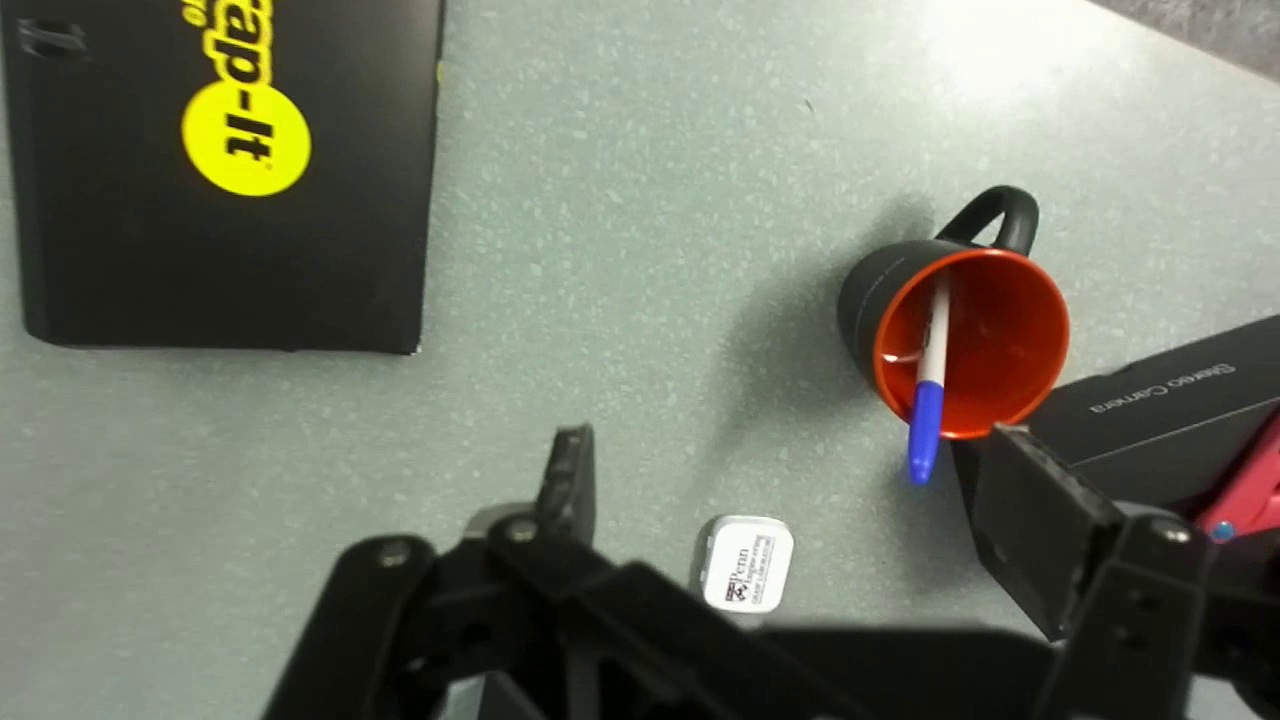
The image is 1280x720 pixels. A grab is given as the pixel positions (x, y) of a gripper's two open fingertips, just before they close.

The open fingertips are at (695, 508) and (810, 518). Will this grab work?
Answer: No

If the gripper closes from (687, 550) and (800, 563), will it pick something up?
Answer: Yes

